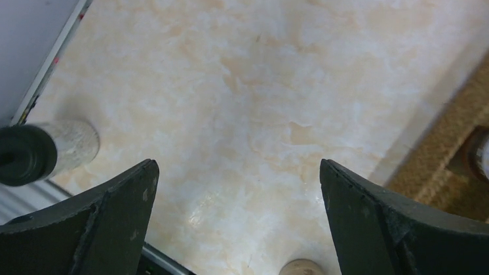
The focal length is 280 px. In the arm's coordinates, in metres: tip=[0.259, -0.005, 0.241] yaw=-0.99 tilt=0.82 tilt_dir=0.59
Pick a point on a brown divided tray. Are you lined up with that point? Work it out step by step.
Brown divided tray: at (467, 197)
Where the gripper would land if it went straight down: (240, 135)
Offset right in the picture ≈ 0.285 m
Offset up in the picture ≈ -0.076 m
Picture right, in the arm's axes = (cos(yaw), sin(yaw)) = (cos(-0.99), sin(-0.99)) = (0.549, -0.836)
Picture up, in the arm's axes = (-sin(yaw), cos(yaw)) = (0.836, 0.549)
Move = offset right × picture right + offset up × picture up = 0.285 × (0.549, -0.836) + (-0.076) × (0.836, 0.549) = (0.093, -0.280) m
New position = tip + move = (0.259, -0.005) + (0.093, -0.280) = (0.352, -0.285) m
Length of the move = √(0.093² + (-0.280)²) = 0.295 m
Lined up (within 0.02 m)? 0.295 ≥ 0.02, so no
